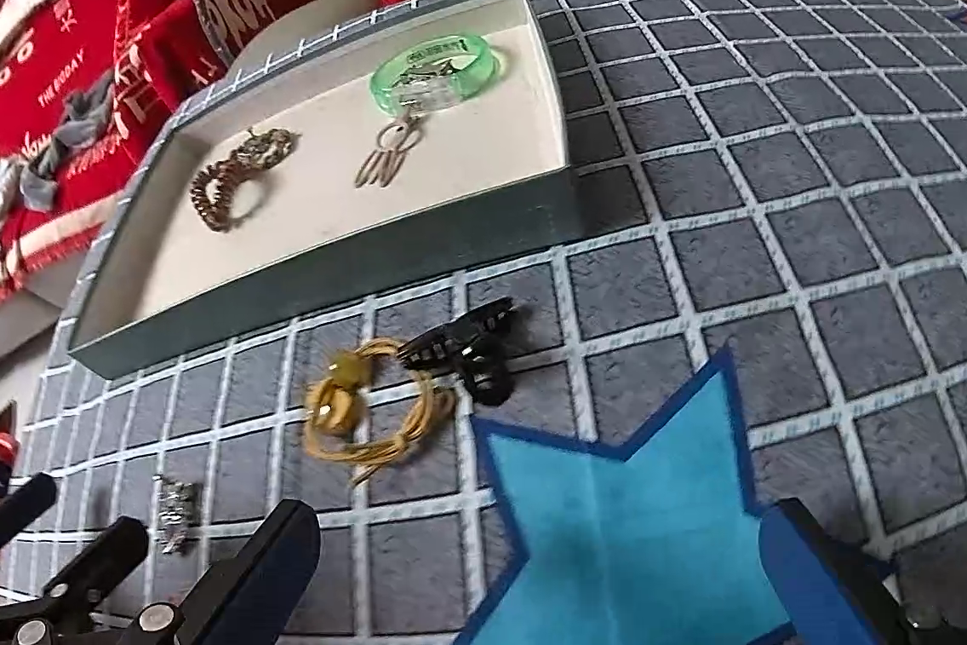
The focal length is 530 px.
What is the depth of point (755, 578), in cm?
12.5
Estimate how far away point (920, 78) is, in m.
0.202
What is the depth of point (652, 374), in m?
0.162
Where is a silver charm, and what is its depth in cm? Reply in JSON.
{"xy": [175, 495], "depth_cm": 18.4}
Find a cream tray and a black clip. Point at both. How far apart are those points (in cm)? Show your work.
Cream tray: at (346, 237), depth ≈ 17.5 cm
Black clip: at (468, 345), depth ≈ 16.6 cm
Offset across the image ≈ 6.0 cm
Depth offset = 17.5 - 16.6 = 0.9 cm
Distance = sqrt(offset across the image^2 + depth offset^2) = sqrt(6.0^2 + 0.9^2) = 6.1 cm
